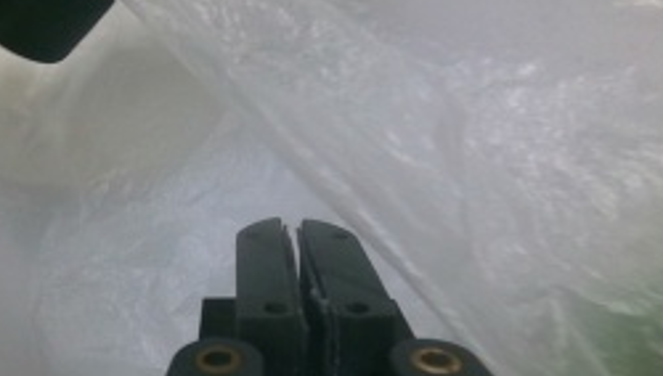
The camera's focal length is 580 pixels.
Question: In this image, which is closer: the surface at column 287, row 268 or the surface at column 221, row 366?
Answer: The surface at column 221, row 366

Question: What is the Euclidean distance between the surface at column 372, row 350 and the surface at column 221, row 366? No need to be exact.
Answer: 21 mm

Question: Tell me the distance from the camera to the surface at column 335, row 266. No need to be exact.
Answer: 90 mm

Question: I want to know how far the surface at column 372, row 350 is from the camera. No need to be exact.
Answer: 77 mm

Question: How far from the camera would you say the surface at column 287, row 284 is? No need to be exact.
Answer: 85 mm

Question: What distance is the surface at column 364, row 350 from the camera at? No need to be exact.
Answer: 77 mm

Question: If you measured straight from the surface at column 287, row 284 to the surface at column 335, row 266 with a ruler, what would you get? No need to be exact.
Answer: 9 mm

